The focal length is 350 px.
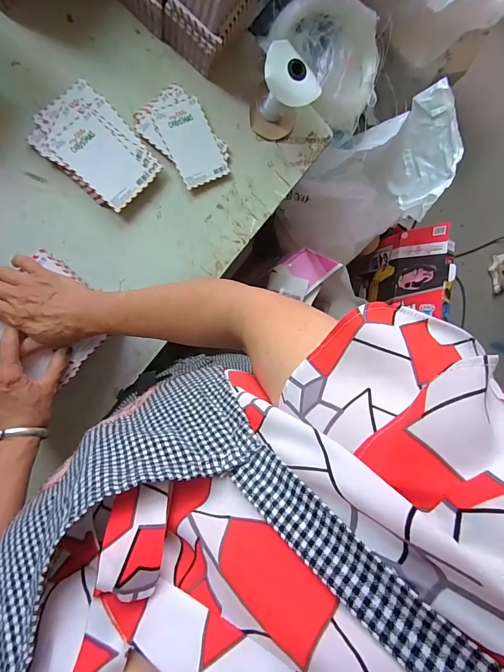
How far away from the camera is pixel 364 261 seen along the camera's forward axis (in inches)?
51.08

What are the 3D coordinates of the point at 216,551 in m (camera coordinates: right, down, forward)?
(-0.015, 0.093, 0.153)

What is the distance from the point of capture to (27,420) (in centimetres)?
39.4

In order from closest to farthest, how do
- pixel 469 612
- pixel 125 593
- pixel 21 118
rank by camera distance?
pixel 469 612 < pixel 125 593 < pixel 21 118

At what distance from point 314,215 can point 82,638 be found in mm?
974

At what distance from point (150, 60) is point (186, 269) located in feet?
1.040

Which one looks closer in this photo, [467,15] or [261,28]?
[261,28]

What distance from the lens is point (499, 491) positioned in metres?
0.123

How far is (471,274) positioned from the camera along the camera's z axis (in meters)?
1.767

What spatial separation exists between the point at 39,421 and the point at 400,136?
107.6 centimetres

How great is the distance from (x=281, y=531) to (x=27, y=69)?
0.646 metres

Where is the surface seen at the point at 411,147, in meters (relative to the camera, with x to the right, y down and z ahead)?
(0.430, -0.510, 0.961)

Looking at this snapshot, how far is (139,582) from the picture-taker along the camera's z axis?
156 mm

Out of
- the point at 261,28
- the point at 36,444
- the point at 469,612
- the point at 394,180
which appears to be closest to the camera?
the point at 469,612

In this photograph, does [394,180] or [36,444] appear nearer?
[36,444]

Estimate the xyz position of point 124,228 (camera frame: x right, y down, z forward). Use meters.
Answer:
(-0.195, -0.164, 0.535)

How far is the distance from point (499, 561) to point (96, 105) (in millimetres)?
627

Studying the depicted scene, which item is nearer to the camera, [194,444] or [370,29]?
[194,444]

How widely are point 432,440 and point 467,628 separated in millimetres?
57

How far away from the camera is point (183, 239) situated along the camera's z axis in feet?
1.858

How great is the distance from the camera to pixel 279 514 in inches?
6.24

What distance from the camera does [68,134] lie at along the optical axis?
48.7 centimetres

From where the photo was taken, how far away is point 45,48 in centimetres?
48.7
